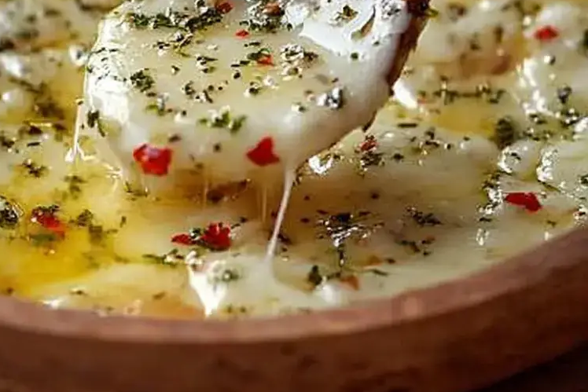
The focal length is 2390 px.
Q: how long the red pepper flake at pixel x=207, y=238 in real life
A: 1.1 cm
